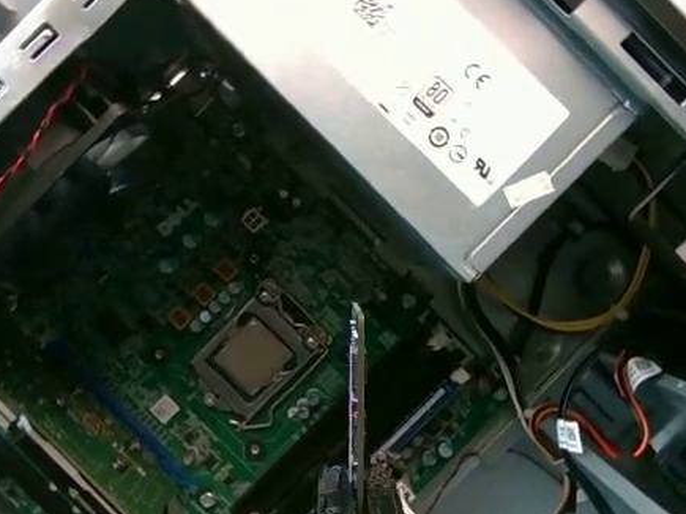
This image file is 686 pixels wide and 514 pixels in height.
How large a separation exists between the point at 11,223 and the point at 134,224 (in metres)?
0.14

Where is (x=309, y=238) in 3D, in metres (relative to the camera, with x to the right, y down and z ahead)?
(-0.018, -0.010, 0.343)

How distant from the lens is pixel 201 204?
0.34m

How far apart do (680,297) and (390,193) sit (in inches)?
8.70

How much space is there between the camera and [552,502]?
36.6cm

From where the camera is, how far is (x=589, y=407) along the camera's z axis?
0.35 m

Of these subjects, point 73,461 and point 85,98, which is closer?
point 85,98

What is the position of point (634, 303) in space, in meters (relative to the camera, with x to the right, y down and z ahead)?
(0.163, 0.026, 0.355)

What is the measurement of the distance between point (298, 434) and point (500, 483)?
0.12m

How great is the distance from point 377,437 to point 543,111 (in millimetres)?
202

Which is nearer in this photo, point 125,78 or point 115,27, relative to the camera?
point 115,27

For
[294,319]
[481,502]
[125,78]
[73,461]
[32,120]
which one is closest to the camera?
[32,120]

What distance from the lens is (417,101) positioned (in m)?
0.20

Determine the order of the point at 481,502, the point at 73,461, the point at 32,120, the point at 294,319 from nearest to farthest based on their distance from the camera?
1. the point at 32,120
2. the point at 73,461
3. the point at 294,319
4. the point at 481,502

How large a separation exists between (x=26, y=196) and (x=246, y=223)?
14.6 centimetres

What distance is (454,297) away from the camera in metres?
0.36

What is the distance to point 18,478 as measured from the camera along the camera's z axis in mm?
336

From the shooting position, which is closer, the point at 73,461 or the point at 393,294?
the point at 73,461

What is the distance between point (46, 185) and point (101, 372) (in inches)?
6.85

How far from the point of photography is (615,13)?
0.632ft

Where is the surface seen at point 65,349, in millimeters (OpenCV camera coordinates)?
(-153, 51, 338)

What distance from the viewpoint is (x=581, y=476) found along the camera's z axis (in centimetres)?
28.9

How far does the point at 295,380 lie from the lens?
34.1cm
